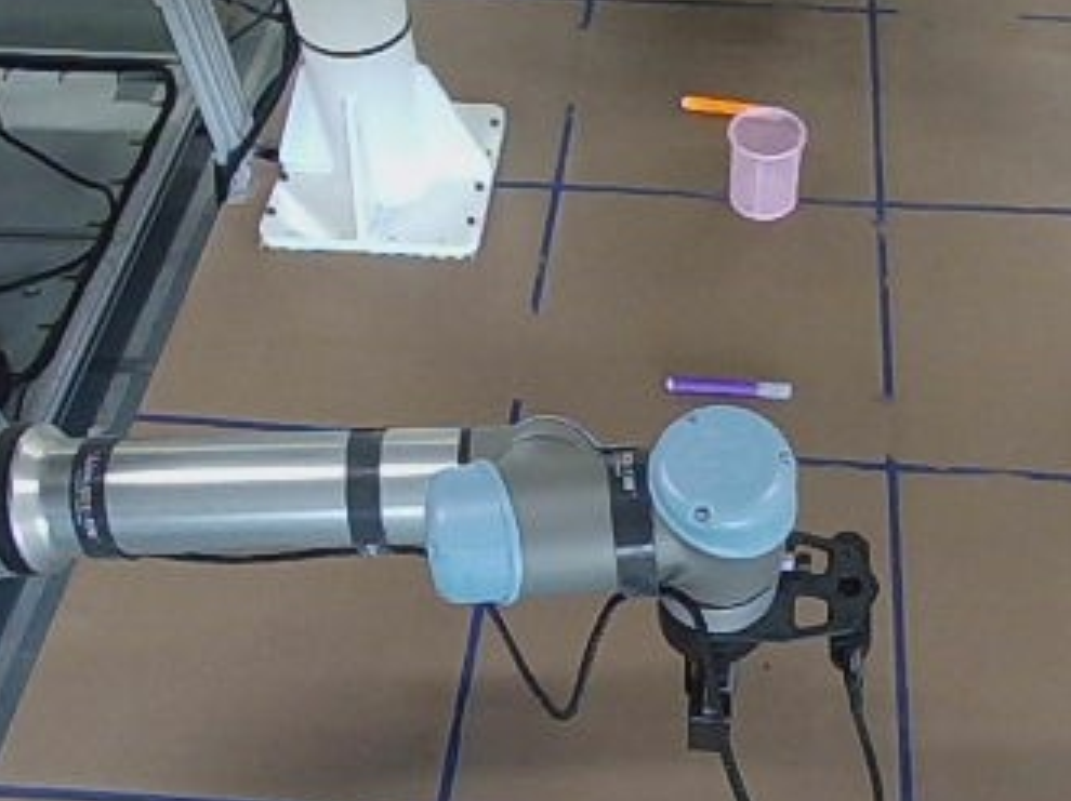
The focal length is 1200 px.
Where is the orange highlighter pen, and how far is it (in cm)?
(689, 102), 157.1 cm
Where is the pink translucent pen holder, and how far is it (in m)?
(767, 160), 1.395 m
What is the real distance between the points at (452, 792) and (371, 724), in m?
0.102
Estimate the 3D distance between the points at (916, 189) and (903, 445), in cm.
40.2
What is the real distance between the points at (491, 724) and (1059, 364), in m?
0.730
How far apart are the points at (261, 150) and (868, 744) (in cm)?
100.3
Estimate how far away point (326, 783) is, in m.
1.048
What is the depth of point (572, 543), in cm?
61.4
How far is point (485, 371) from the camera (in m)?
1.314
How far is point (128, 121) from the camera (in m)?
2.683
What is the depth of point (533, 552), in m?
0.613
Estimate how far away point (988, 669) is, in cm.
110.9
